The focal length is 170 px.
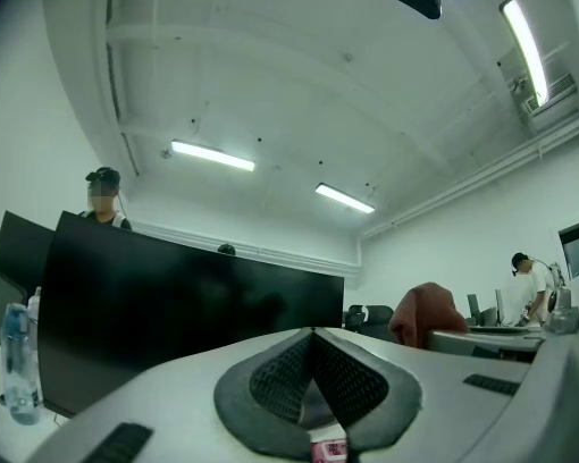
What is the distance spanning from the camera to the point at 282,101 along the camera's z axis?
1.96 metres

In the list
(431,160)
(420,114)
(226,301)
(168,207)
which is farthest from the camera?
(168,207)

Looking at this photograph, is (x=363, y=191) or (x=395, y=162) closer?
(x=395, y=162)

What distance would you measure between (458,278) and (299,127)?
10.912 ft

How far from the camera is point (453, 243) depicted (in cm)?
206.2

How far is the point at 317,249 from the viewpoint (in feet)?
12.08

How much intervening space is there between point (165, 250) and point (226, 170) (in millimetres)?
3235

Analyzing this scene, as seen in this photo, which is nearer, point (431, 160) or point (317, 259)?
point (431, 160)

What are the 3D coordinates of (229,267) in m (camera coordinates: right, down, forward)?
(-0.106, 0.062, 0.295)

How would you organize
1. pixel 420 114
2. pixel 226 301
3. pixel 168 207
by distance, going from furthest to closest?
pixel 168 207 > pixel 420 114 > pixel 226 301

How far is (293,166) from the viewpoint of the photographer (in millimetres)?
2854

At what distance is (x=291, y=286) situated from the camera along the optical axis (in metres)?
0.33

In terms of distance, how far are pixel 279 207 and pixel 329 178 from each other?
121.2 cm

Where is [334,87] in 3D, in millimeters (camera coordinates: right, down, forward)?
(475, -1702, 1657)

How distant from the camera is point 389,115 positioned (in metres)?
1.74

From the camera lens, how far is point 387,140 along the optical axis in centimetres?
217.1

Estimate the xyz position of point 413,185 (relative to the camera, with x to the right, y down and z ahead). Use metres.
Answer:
(2.409, -0.952, 2.815)

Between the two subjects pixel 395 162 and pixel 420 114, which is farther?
pixel 395 162

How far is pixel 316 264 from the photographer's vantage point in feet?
11.45

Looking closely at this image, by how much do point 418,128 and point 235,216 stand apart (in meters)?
3.42

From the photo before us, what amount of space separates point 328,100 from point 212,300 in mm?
2456

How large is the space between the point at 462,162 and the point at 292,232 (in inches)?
138.35

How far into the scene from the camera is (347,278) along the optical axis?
12.942ft
